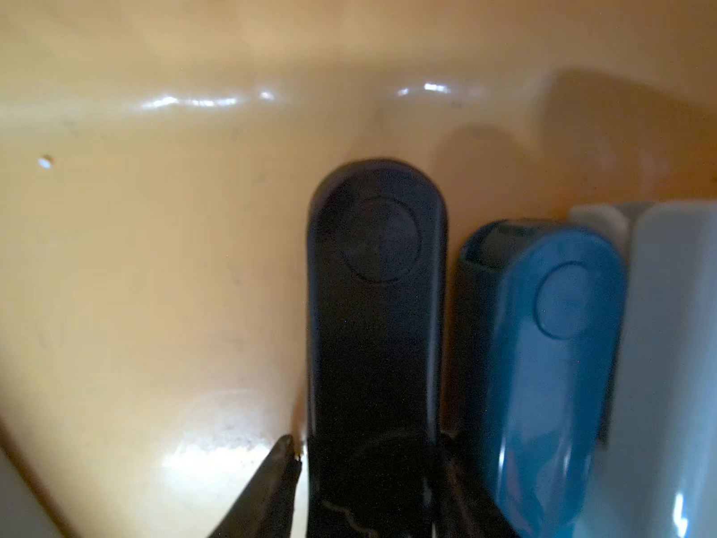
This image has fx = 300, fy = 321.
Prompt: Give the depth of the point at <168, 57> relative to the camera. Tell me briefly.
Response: 7.5 centimeters or so.

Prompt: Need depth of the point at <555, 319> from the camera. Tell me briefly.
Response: I'd say 6.5 centimeters.

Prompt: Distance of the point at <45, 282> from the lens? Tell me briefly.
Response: Its depth is about 8.5 centimeters.

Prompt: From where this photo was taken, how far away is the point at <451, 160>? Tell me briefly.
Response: The depth is 8.5 centimeters.

